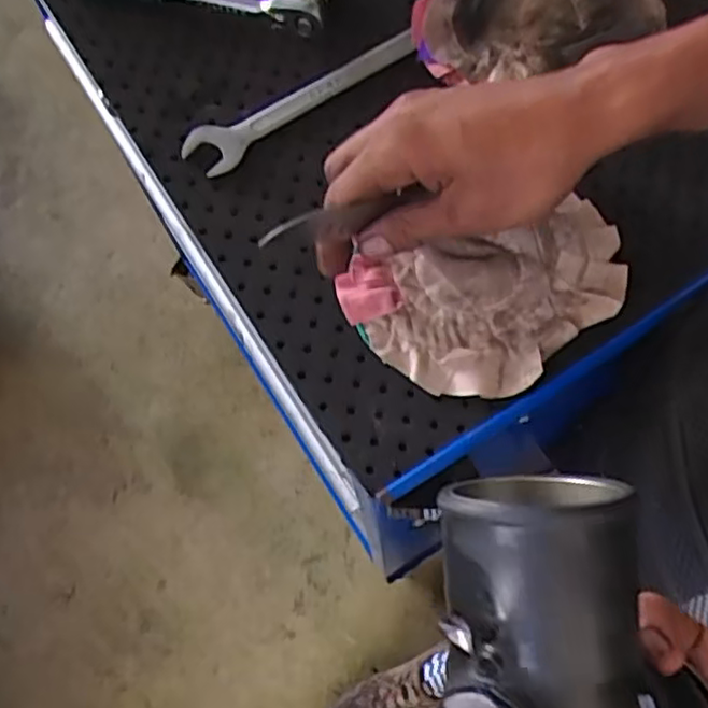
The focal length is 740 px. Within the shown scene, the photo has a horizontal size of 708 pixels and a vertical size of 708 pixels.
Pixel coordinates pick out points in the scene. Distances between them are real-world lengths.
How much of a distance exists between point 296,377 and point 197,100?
205 mm

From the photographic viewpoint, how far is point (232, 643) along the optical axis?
4.331ft

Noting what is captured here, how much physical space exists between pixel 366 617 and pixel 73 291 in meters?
0.867

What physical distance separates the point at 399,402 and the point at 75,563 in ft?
3.748

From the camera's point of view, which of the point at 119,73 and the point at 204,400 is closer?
the point at 119,73

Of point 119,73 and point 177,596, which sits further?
point 177,596

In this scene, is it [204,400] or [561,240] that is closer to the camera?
[561,240]

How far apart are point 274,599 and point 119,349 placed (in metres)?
0.571

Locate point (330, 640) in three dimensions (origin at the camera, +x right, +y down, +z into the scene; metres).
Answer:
(-0.038, 0.495, 1.291)

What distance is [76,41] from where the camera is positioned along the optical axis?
0.522 m

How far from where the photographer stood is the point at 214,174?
47.0cm

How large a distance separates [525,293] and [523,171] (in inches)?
3.75

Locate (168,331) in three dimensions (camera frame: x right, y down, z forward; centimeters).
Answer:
(-36.4, -4.4, 149.7)

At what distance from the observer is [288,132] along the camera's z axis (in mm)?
485

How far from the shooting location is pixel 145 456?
4.896 feet

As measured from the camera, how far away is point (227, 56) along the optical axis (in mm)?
502

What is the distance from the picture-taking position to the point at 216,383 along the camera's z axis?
1413mm

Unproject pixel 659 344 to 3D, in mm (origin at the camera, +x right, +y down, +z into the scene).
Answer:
(178, -5, 418)

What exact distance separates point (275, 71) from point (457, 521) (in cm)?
39.0

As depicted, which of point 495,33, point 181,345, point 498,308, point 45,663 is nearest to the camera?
point 498,308

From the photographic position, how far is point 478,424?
408mm

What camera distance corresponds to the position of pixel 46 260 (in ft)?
5.293

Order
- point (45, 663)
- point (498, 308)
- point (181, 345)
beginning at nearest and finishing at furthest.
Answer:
point (498, 308) → point (45, 663) → point (181, 345)
